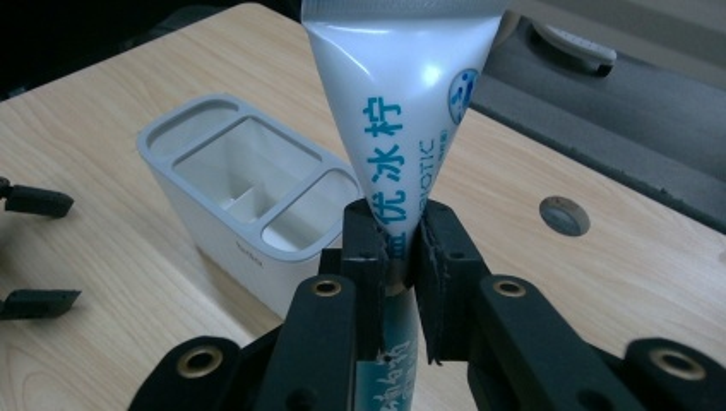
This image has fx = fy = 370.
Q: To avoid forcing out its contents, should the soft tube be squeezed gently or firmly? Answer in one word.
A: Gently
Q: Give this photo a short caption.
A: Robot gripper holding a toothpaste tube
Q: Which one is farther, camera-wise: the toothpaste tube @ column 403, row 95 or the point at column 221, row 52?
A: Looking at the toothpaste tube @ column 403, row 95 and the point at column 221, row 52, the one further back is the point at column 221, row 52.
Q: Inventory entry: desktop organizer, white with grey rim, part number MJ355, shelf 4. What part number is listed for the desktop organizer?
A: The part number listed is MJ355.
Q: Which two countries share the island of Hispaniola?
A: Haiti and the Dominican Republic
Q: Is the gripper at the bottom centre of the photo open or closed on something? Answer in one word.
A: Closed
